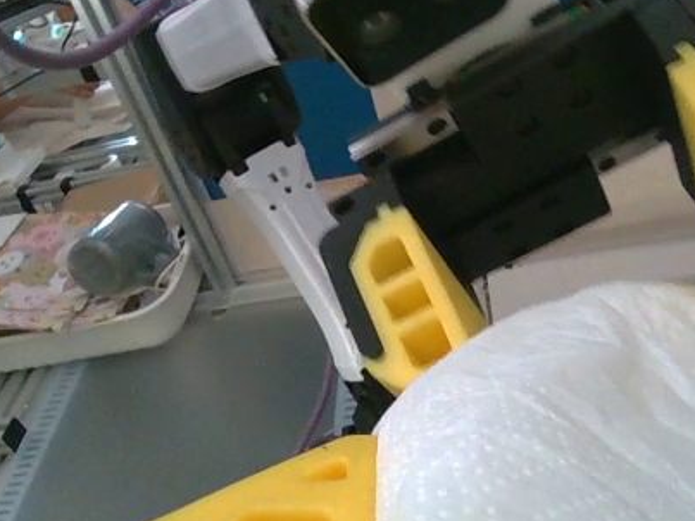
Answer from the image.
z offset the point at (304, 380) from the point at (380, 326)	0.60 metres
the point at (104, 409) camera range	0.80 metres
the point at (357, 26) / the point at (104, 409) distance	0.75 metres
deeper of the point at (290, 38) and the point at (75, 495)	the point at (75, 495)
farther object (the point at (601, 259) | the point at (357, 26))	the point at (601, 259)
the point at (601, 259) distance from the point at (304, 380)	0.37 metres
